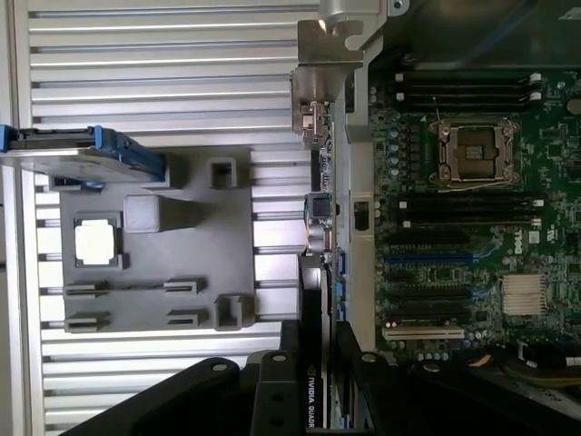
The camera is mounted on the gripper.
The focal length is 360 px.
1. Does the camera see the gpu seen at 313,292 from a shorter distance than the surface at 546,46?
yes
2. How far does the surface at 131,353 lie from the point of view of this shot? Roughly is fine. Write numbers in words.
forty-one centimetres
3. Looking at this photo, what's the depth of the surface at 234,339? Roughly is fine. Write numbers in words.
forty-two centimetres
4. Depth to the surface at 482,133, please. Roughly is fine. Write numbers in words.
thirty-nine centimetres
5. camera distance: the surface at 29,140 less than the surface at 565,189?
yes
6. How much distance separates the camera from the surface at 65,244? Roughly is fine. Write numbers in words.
forty centimetres
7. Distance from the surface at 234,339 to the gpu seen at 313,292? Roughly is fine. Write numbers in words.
thirty centimetres
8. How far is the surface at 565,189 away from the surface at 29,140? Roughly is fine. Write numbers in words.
fifty-two centimetres
